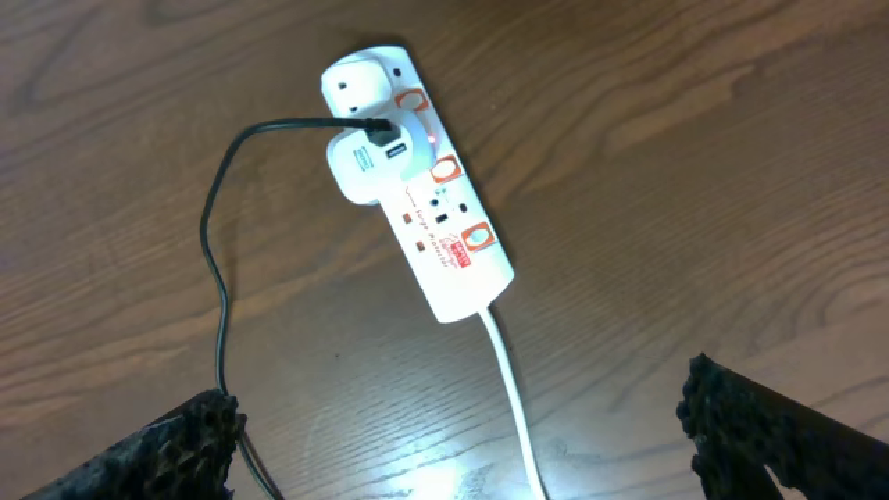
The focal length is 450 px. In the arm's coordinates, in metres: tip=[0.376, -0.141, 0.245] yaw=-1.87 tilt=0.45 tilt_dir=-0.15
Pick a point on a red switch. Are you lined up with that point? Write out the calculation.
Red switch: pixel (445, 168)
Going straight down, the gripper lands at: (464, 302)
Offset right in the picture: about -0.015 m
Offset up in the picture: about 0.095 m
Picture right, in the arm's axes = (cos(yaw), sin(yaw)) = (cos(-1.87), sin(-1.87)) = (-0.295, -0.956)
Picture up, in the arm's axes = (-sin(yaw), cos(yaw)) = (0.956, -0.295)
Move = offset right * picture right + offset up * picture up = -0.015 * (-0.295, -0.956) + 0.095 * (0.956, -0.295) = (0.095, -0.014) m
Target = tip + move = (0.376, -0.141) + (0.095, -0.014) = (0.471, -0.155) m
Distance to move = sqrt(0.095^2 + (-0.014)^2) = 0.096 m
Lined up (within 0.02 m)? 0.096 >= 0.02, so no
